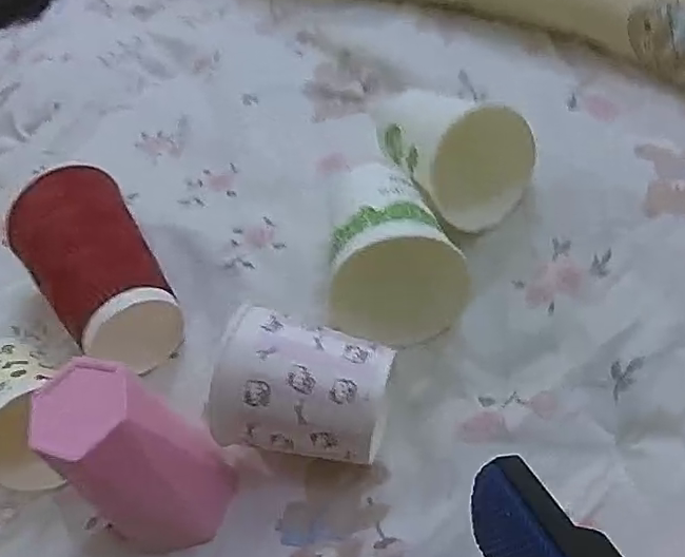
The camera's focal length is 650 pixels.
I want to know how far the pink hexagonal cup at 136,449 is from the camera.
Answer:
24 centimetres
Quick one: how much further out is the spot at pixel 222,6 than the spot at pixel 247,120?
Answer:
13 centimetres
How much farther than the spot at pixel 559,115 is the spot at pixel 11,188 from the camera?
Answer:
12 centimetres
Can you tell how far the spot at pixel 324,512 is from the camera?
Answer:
28 centimetres
